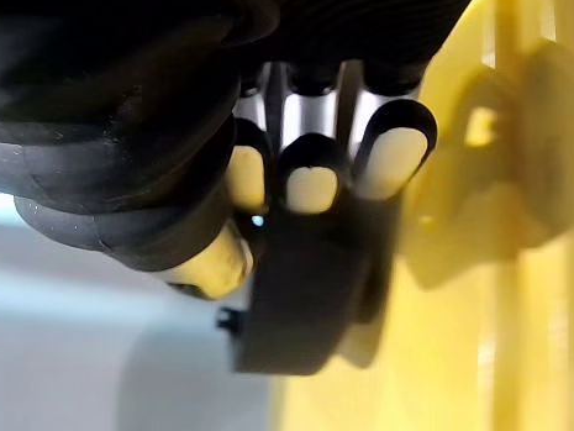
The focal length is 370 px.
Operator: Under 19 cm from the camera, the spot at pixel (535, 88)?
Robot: Yes
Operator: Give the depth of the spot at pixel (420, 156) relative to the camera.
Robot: Approx. 12.0 cm
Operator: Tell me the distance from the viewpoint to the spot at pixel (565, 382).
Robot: Approx. 11.2 cm
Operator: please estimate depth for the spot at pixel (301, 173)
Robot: Approx. 11.8 cm
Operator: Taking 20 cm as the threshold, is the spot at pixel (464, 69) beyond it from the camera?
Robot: No
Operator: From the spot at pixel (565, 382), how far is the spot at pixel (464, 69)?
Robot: Approx. 11.7 cm
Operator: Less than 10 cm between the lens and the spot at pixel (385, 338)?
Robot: No
